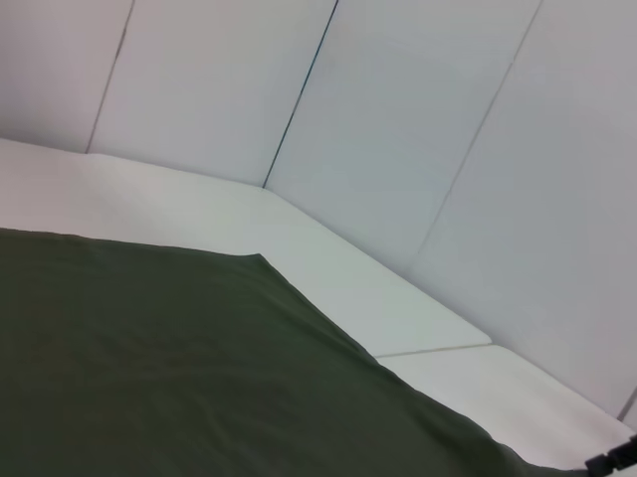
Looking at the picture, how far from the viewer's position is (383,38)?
1.067m

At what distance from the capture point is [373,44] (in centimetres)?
108.1

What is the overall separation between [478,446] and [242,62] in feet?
2.500

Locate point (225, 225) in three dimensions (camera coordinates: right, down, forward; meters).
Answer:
(-0.126, -0.026, 0.885)

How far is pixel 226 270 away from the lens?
696 mm

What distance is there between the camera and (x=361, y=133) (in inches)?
43.23

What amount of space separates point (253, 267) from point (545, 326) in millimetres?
448

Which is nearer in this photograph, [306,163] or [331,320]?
[331,320]

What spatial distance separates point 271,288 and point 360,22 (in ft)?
2.012

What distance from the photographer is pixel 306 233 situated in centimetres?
104.2

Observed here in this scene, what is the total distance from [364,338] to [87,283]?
0.317 metres

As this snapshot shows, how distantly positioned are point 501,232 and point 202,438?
0.655 m

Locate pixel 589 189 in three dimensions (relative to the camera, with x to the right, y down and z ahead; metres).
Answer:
(0.388, -0.075, 0.854)

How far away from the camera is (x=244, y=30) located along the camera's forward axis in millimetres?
1027

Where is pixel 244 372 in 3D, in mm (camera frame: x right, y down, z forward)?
(-56, 109, 509)

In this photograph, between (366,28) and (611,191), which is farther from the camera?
(366,28)

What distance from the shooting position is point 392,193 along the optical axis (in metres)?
1.057

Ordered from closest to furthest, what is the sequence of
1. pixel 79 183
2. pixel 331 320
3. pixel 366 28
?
1. pixel 331 320
2. pixel 79 183
3. pixel 366 28

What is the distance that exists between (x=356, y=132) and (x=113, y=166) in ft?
1.410

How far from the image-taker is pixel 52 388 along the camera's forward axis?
0.393m

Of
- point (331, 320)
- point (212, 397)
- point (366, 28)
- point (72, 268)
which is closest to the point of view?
point (212, 397)

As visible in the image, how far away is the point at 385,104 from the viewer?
3.498 feet
